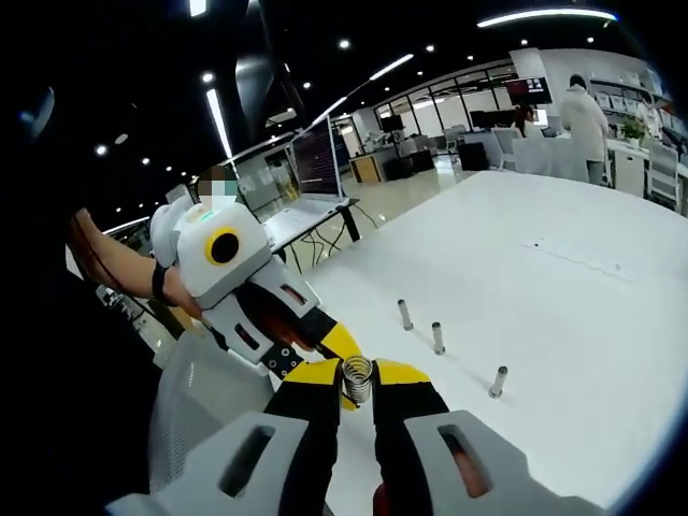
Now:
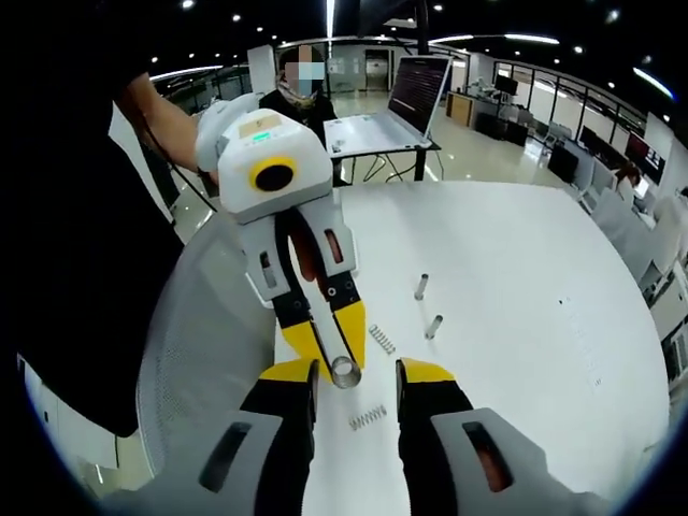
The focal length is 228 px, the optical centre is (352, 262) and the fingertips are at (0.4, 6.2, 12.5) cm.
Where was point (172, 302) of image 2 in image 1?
[165, 424]
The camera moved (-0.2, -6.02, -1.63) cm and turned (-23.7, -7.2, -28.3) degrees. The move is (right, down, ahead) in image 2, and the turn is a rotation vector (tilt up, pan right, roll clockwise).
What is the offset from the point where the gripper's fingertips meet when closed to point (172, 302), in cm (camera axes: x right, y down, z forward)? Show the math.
Match in image 1: (165, 424)
Lens distortion: too large to triangulate
Depth ~ 23.0 cm
Right of the camera ~ -24.0 cm
Down from the camera ~ 5.3 cm
Offset = (right, down, depth) - fingertips = (-24.0, 5.3, 23.0) - (0.4, 6.2, 12.5) = (-24.4, -0.9, 10.5) cm
If I closed now, would that point be between the fingertips? no
